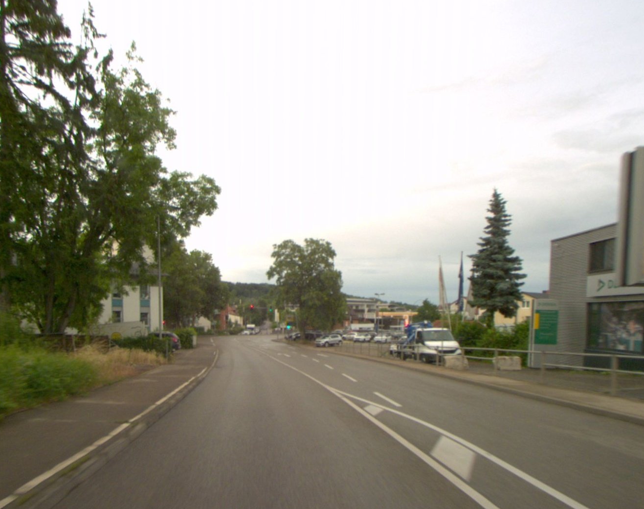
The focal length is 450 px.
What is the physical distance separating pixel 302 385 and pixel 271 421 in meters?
5.93

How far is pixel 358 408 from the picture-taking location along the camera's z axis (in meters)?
9.60

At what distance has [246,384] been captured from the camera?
1483cm

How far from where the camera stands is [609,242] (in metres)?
23.2

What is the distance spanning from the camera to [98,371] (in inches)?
495

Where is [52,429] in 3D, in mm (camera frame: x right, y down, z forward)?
(-4597, 2902, 6623)

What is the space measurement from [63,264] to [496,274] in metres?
28.1

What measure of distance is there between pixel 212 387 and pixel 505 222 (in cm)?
2611

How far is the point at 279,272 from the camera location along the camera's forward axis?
6448 centimetres

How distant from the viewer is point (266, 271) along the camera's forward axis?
66059mm

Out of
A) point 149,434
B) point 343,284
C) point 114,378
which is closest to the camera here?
point 149,434

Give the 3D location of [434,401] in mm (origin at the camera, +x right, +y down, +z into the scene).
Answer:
(2690, 3553, 10797)

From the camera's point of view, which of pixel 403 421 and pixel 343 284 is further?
pixel 343 284

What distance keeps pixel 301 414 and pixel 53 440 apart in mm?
4826

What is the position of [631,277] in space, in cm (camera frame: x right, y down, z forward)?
(637, 60, 1040)

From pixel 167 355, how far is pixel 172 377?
25.4 ft

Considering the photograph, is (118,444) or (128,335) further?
(128,335)

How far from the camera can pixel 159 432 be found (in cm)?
718

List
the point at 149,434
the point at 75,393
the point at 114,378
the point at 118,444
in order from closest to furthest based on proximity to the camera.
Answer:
the point at 118,444 → the point at 149,434 → the point at 75,393 → the point at 114,378

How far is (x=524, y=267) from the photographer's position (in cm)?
3294

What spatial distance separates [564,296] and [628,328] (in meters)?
4.48

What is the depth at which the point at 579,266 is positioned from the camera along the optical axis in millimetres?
24871

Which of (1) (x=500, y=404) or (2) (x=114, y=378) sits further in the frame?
(2) (x=114, y=378)
